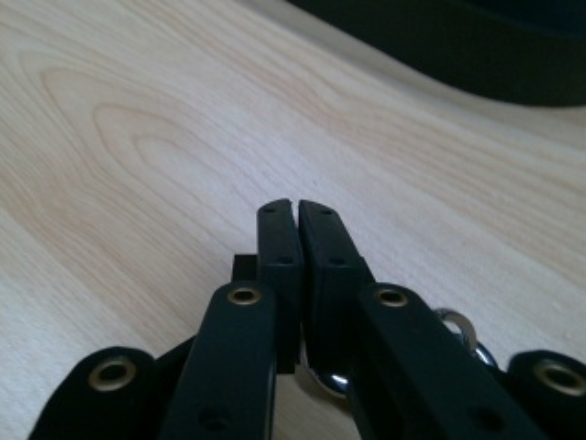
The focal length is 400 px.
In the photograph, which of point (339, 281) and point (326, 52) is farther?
point (326, 52)

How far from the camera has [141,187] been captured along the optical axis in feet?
0.41

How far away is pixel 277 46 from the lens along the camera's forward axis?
0.16 meters

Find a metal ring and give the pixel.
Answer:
[458, 325]

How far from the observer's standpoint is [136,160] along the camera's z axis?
12.9 centimetres

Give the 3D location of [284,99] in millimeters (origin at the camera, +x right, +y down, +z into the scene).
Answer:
(-3, -44, 146)

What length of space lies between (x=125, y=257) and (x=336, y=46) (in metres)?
0.11

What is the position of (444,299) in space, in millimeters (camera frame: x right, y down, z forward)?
(43, 23, 117)

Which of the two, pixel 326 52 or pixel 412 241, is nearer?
pixel 412 241

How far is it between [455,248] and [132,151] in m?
0.11

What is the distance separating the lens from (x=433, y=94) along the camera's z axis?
0.15 m

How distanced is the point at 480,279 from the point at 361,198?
42mm

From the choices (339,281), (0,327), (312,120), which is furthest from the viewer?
(312,120)

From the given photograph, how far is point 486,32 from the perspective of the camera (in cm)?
13.3

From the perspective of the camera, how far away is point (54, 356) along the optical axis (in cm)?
10.0

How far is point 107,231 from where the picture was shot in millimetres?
117

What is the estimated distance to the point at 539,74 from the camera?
140 mm

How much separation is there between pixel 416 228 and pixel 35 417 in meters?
0.12
